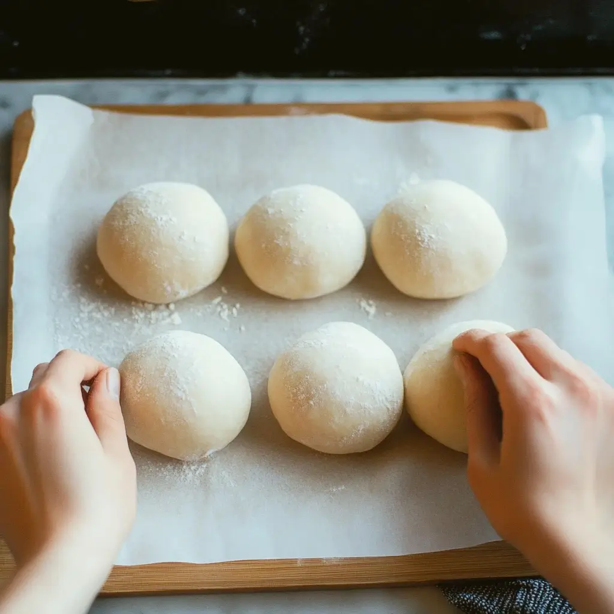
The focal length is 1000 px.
Q: i wonder if the dough ball at pixel (438, 240) is wider than 0.2 m
(Y/N)
A: N.
Q: what is distance of the dough ball at pixel (438, 240) to the camera
A: 0.622 m.
